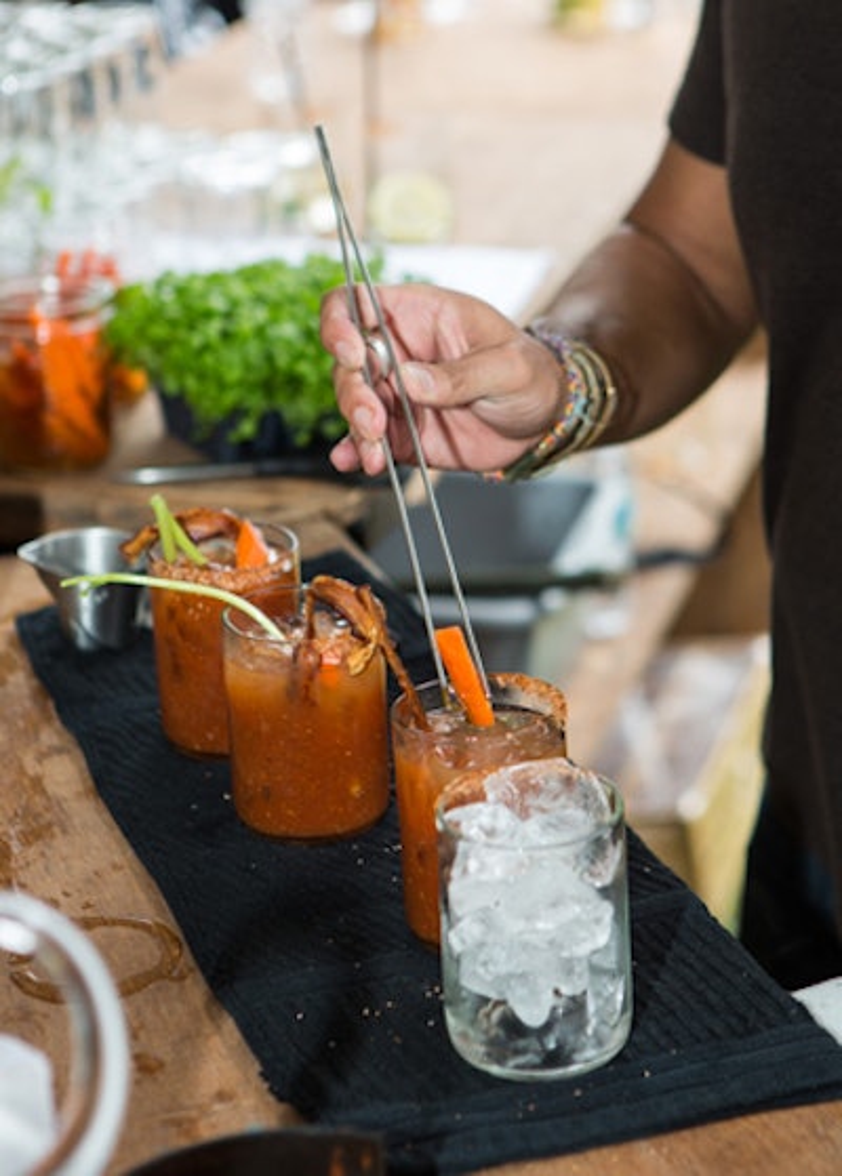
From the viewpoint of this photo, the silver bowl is 1.44 m away.
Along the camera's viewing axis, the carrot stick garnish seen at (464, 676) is 1.22 m out.
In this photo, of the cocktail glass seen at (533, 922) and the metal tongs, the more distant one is the metal tongs.
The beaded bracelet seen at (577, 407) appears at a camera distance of 1.47 m.
